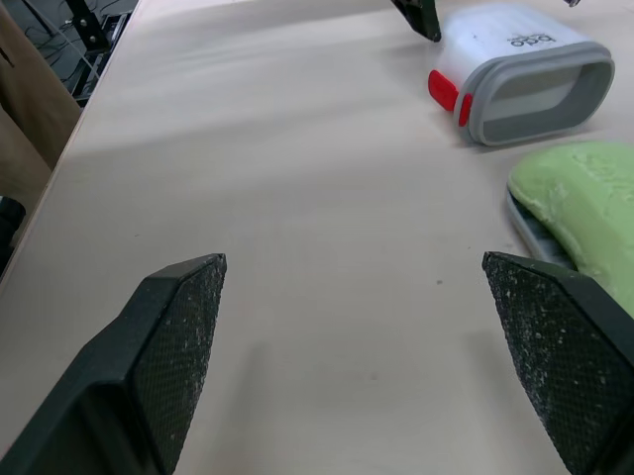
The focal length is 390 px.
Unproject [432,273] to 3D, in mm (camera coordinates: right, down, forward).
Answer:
(43, 14, 147)

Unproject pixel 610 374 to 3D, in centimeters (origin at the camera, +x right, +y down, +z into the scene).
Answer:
(4.5, 2.1, 6.0)

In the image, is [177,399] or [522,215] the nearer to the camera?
[177,399]

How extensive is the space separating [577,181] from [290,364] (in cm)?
11.5

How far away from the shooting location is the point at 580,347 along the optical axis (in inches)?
2.59

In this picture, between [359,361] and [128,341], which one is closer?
[128,341]

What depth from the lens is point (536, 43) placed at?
172 mm

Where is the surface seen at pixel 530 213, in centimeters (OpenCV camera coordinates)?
(8.1, -1.0, 14.8)

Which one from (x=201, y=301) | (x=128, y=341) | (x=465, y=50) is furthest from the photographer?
(x=465, y=50)

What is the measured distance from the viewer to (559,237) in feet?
0.439

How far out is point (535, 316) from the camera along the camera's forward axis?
7.9cm

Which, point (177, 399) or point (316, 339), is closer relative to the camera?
point (177, 399)

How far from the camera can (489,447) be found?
0.097 meters

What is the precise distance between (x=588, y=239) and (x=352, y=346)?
0.273 ft

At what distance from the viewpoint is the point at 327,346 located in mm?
131

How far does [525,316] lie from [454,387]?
0.130ft

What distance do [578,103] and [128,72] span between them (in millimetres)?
311

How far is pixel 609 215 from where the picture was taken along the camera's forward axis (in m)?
0.120

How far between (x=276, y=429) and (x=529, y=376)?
0.069 metres

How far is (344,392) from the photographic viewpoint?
11.9 centimetres

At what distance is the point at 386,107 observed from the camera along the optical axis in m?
0.228

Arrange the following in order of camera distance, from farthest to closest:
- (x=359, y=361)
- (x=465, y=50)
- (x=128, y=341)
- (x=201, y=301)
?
1. (x=465, y=50)
2. (x=359, y=361)
3. (x=201, y=301)
4. (x=128, y=341)

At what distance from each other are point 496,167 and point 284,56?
178 mm
